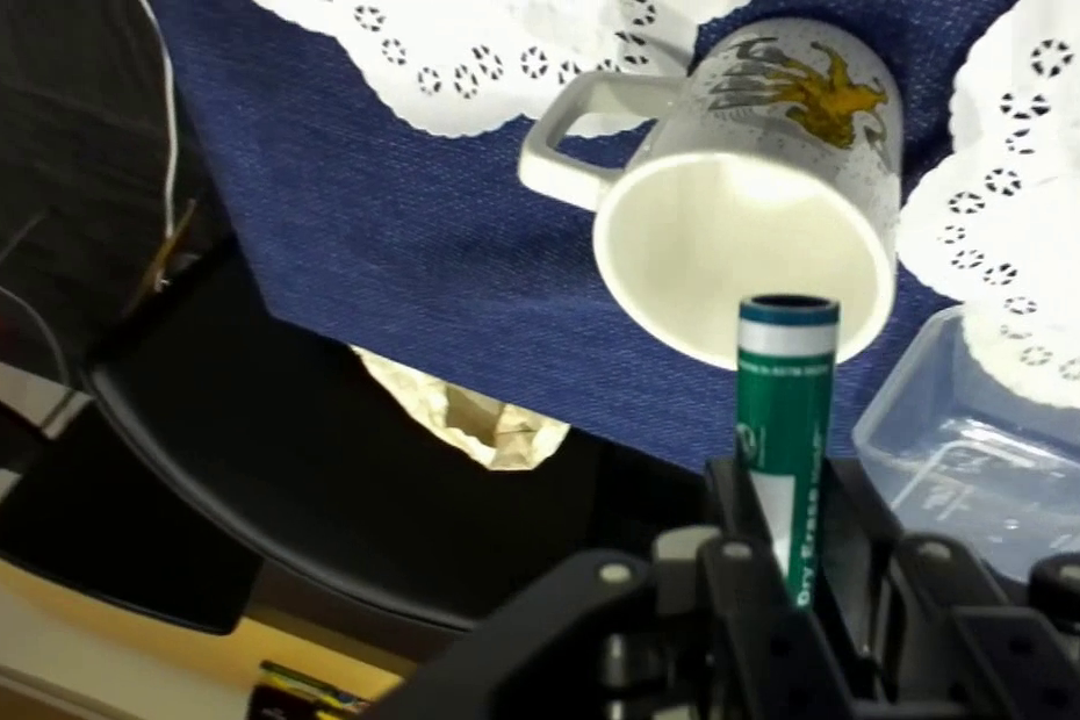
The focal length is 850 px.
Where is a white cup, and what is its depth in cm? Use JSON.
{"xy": [755, 203], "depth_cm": 32.4}
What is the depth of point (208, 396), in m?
0.697
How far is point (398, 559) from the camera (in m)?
0.796
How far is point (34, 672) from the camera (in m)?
2.217
